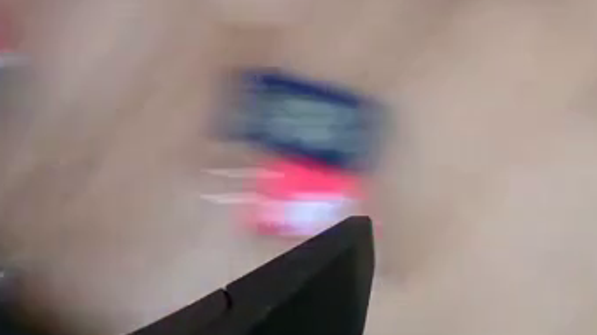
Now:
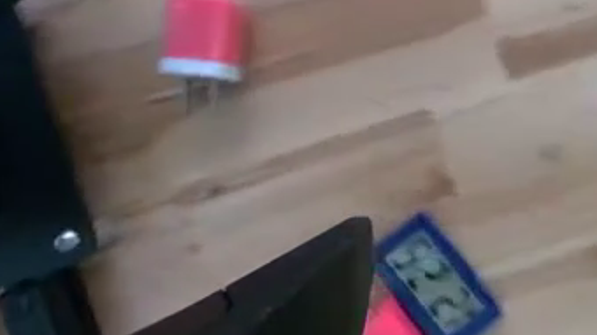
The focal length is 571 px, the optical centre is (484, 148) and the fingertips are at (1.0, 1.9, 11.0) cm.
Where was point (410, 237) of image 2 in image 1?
[270, 95]
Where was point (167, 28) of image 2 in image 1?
out of view
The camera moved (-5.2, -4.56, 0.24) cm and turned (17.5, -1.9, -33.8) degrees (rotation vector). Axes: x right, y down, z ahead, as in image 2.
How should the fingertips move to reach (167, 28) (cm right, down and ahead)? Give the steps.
In image 1: out of view, so can't triangulate
Depth by eye ≈ 24.0 cm
Right of the camera ≈ -13.5 cm
Down from the camera ≈ -5.1 cm
Offset = (right, down, depth) − fingertips = (-13.5, -5.1, 24.0) − (1.0, 1.9, 11.0) = (-14.5, -7.0, 13.0) cm
Would the fingertips close on that exact spot? no
